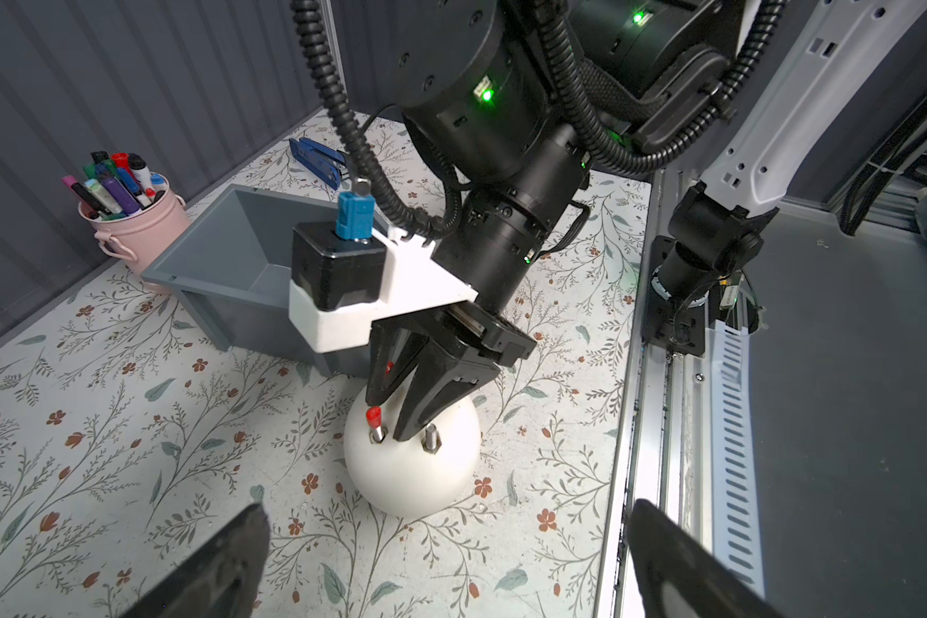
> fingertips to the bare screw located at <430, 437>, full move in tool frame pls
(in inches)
Left 0.3 inches, then down 3.9 inches, then forward 5.1 inches
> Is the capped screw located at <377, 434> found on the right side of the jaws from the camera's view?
Nope
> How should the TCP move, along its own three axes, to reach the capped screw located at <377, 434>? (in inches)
Left 1.9 inches, then down 3.9 inches, then forward 5.2 inches
